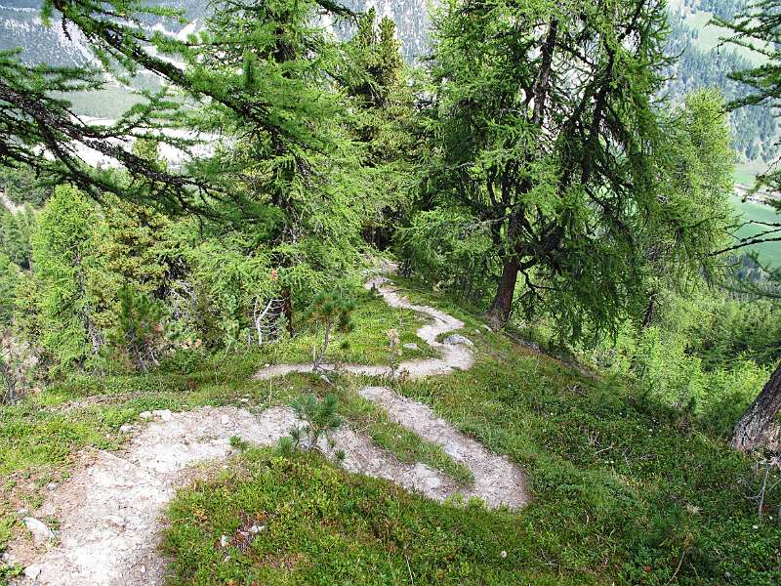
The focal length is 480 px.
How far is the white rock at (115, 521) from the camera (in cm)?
531.2
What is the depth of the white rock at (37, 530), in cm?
492.6
